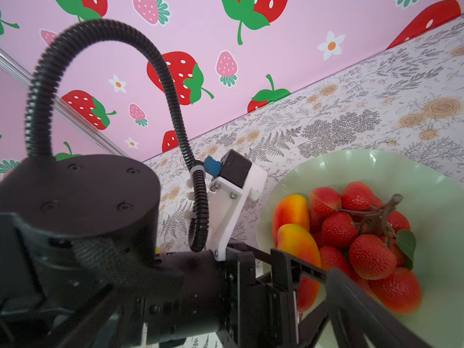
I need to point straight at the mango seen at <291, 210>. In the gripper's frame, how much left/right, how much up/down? 8.4 cm right / 7.8 cm down
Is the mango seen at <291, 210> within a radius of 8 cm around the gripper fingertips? no
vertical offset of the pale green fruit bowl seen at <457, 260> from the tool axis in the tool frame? 6.1 cm down
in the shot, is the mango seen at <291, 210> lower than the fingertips no
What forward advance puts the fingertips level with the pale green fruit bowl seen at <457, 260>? 5.9 cm
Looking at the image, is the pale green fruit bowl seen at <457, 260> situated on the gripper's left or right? right
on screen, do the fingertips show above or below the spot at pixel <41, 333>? above
